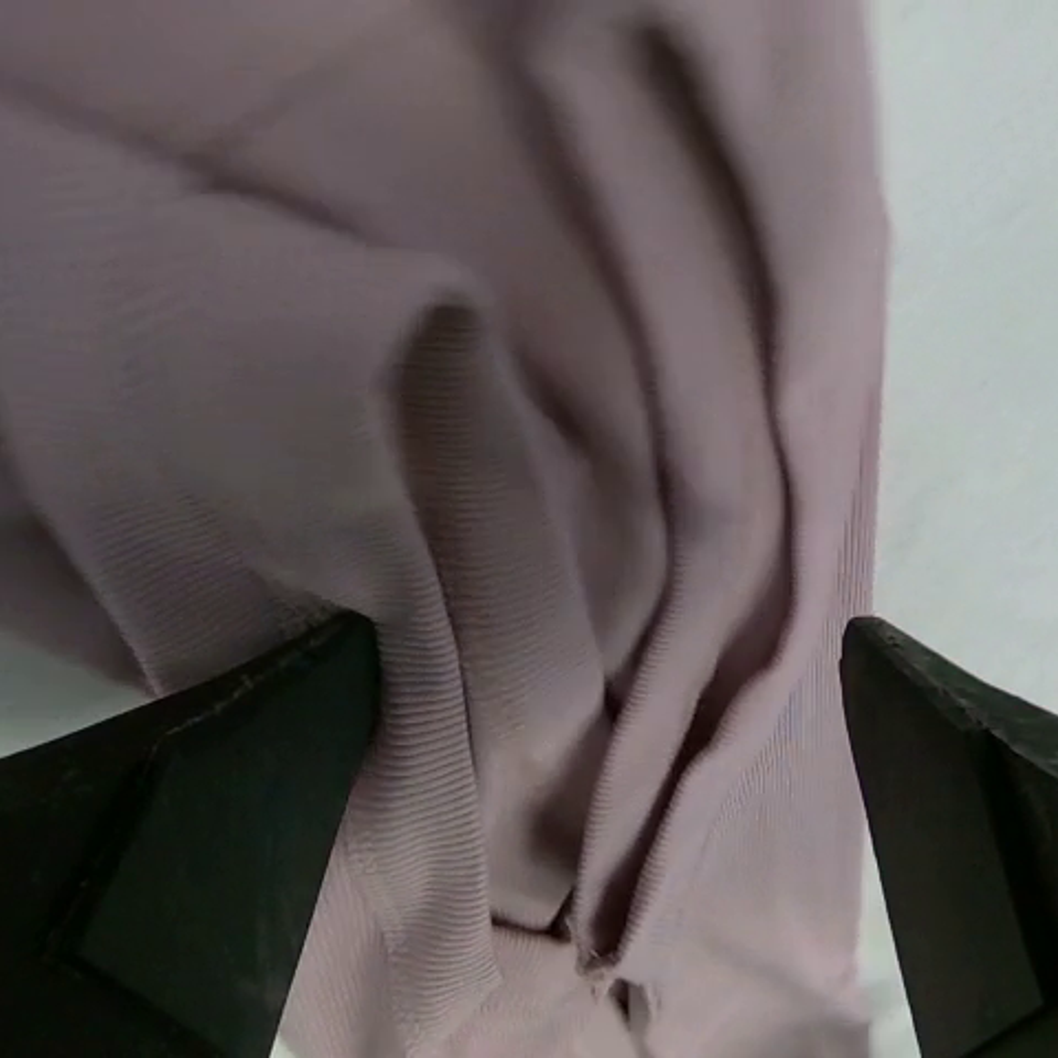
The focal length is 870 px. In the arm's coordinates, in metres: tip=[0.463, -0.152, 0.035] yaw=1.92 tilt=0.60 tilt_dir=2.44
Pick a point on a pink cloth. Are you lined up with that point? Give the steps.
Pink cloth: at (450, 320)
Where the gripper would land, going straight down: (587, 619)
Offset right in the picture ≈ -0.015 m
Offset up in the picture ≈ 0.055 m
Picture right, in the arm's axes = (cos(yaw), sin(yaw)) = (cos(1.92), sin(1.92)) = (-0.342, 0.940)
Picture up, in the arm's axes = (-sin(yaw), cos(yaw)) = (-0.940, -0.342)
Move = offset right × picture right + offset up × picture up = -0.015 × (-0.342, 0.940) + 0.055 × (-0.940, -0.342) = (-0.047, -0.033) m
Target = tip + move = (0.463, -0.152) + (-0.047, -0.033) = (0.416, -0.185) m
Distance to move = √((-0.047)² + (-0.033)²) = 0.057 m
Lined up (within 0.02 m)? 0.057 ≥ 0.02, so no
